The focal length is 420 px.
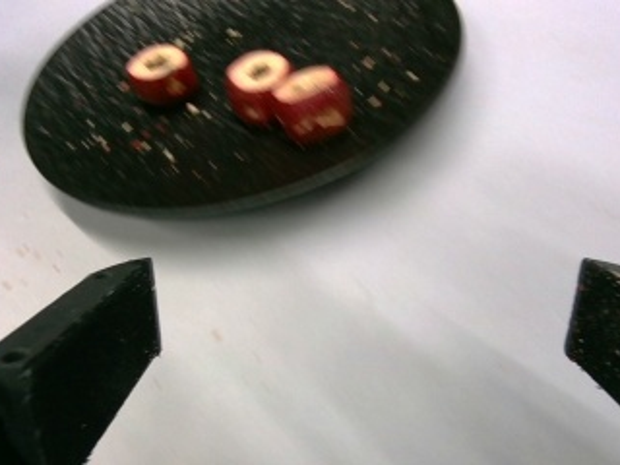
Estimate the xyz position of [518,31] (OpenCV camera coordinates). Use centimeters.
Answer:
(10.7, -10.3, 21.1)

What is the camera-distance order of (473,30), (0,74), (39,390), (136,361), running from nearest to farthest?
1. (39,390)
2. (136,361)
3. (473,30)
4. (0,74)

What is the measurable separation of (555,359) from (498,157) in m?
0.08

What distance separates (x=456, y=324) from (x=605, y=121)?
0.368 feet

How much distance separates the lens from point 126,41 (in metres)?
0.23

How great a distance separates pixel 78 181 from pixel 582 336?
6.75 inches

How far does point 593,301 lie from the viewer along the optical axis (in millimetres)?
74

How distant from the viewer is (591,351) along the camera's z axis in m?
0.08

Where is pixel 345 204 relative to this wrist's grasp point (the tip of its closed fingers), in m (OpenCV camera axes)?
(0.002, -0.017, 0.053)

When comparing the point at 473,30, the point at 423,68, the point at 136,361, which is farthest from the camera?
the point at 473,30

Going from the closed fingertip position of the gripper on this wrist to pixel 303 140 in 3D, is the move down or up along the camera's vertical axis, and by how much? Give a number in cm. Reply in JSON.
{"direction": "up", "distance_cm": 4.1}

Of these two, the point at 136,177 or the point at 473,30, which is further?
the point at 473,30

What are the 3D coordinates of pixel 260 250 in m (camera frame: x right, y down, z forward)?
(-0.018, 0.007, 0.159)

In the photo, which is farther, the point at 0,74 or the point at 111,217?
the point at 0,74

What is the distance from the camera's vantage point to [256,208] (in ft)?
0.56

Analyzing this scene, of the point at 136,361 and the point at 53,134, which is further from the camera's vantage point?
the point at 53,134

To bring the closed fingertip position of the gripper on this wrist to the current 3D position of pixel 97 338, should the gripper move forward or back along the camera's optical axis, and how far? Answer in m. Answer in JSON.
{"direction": "back", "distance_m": 0.042}

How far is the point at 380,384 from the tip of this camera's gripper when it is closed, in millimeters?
41

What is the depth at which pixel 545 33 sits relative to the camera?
0.676 feet

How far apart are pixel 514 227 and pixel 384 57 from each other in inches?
3.83

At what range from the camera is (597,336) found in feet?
0.24

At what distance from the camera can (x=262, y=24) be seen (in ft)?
0.75

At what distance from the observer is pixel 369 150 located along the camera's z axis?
0.15m

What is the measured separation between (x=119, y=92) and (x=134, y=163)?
61 mm

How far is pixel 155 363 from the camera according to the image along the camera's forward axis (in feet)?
0.46

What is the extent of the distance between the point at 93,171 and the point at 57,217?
34 mm

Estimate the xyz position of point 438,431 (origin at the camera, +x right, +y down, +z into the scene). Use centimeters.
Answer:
(3.5, 5.5, 11.4)
